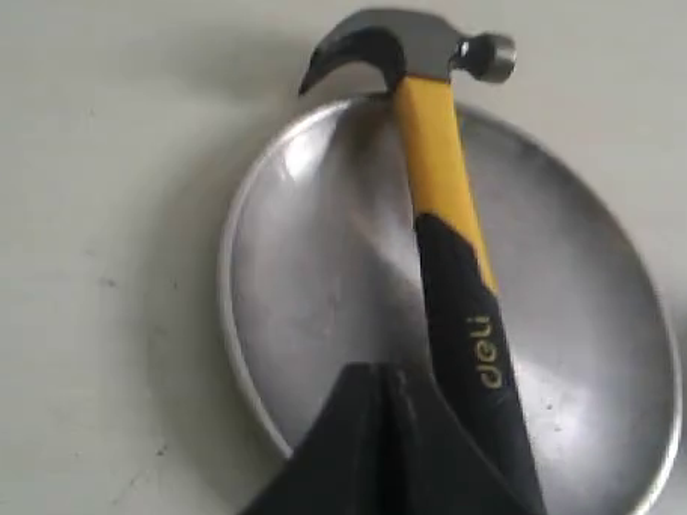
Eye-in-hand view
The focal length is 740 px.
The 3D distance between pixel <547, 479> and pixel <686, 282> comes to 144 millimetres.
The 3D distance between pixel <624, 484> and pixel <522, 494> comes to 76 millimetres.
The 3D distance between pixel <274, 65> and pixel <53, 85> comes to 94 millimetres.
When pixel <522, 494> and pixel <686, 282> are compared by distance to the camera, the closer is pixel <522, 494>.
